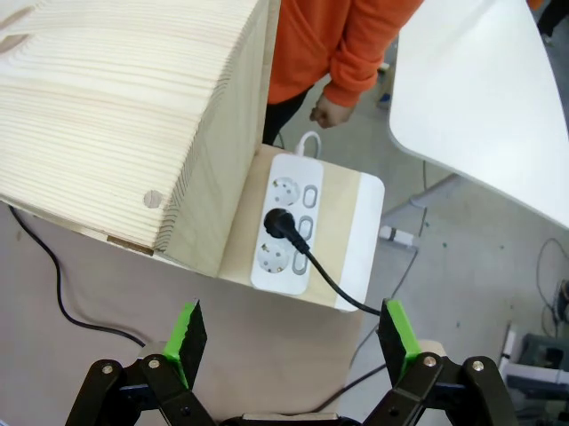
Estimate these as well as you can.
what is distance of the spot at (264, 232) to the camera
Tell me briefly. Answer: About 0.383 m from the camera.
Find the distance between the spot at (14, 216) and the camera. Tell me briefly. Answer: Its depth is about 0.415 m.
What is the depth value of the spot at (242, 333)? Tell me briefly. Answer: It's roughly 0.433 m from the lens.
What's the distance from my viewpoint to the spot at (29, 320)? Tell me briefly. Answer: The camera is 0.382 m from the spot at (29, 320).
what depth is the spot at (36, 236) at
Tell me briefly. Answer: Estimated at 0.415 m.
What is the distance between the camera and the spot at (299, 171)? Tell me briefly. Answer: Maybe 0.411 m.
